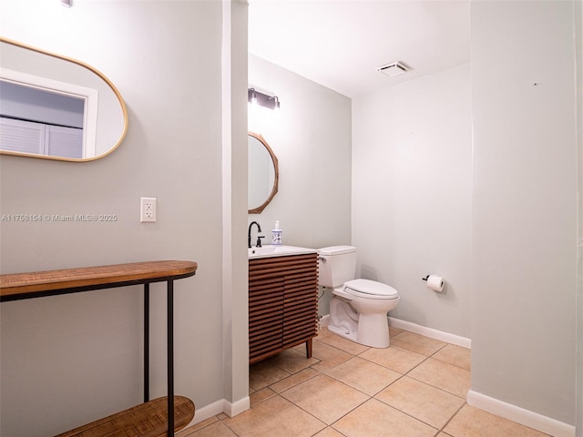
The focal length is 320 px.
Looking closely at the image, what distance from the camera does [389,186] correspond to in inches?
133

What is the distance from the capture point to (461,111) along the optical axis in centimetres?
288

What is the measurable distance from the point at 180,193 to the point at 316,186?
1795 millimetres

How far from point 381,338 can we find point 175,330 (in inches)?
72.1

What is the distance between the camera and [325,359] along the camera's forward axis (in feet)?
8.47

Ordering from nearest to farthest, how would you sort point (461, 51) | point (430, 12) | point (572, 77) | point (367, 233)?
point (572, 77)
point (430, 12)
point (461, 51)
point (367, 233)

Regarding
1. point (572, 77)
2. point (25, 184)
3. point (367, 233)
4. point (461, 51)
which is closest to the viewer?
point (25, 184)

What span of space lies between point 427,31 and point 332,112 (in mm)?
1238

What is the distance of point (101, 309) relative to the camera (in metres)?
1.47

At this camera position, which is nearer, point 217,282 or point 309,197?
point 217,282

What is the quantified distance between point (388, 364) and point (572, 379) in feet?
3.69

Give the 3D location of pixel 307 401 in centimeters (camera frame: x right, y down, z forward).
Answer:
(10, 113, 198)

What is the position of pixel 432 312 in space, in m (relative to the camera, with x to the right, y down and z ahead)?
(1.33, 0.89, 3.05)

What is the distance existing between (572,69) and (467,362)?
6.82ft

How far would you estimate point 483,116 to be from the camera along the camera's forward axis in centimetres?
195

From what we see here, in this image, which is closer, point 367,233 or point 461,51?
point 461,51

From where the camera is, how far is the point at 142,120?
5.21ft

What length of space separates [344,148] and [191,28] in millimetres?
2197

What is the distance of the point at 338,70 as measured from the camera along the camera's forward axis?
9.91 feet

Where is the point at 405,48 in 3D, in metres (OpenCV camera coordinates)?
(0.93, -1.39, 2.63)

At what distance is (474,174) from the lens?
199cm

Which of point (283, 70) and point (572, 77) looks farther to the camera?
point (283, 70)

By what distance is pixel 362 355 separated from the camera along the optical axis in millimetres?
2645
